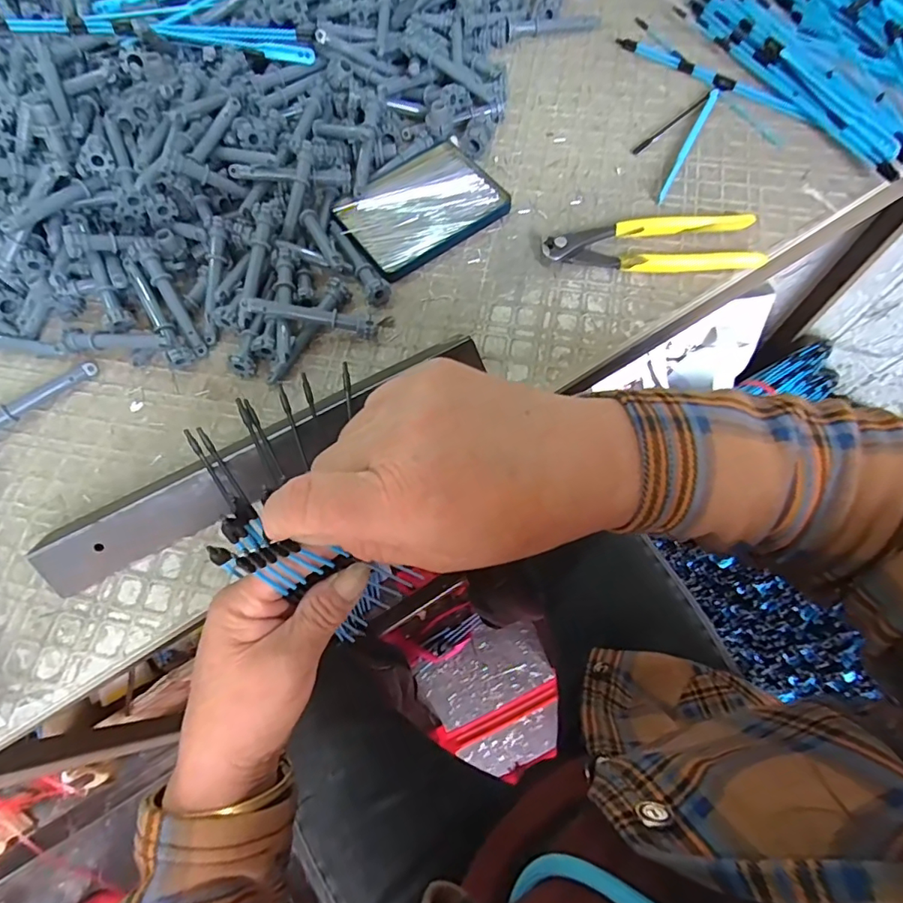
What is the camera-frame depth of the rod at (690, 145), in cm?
44.8
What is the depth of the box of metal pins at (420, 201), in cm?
43.8
